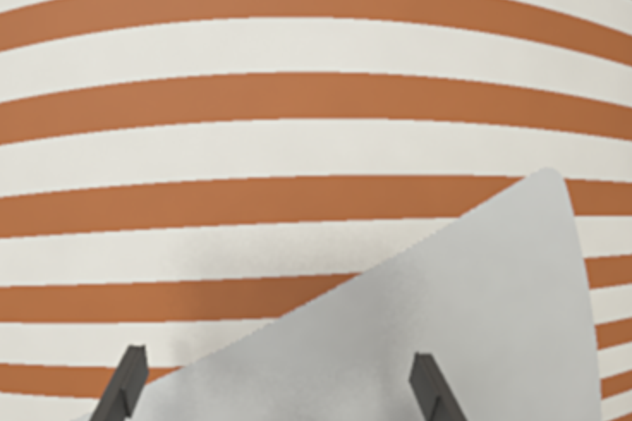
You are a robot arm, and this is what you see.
Say the move that gets the fingers lined up with point 275,50. I need it in cm. Left 0.2 cm, then up 7.9 cm.
Say the move that gets the fingers lined up with point 430,279. I need it in cm. Right 5.4 cm, then up 0.5 cm.
I want to know how far point 275,50 is from the camera. I need it in cm. Approx. 12.2 cm.
If the hand keeps moving straight where it points, how far until the fingertips are level with point 430,279? I need it in cm. Approx. 4.3 cm.
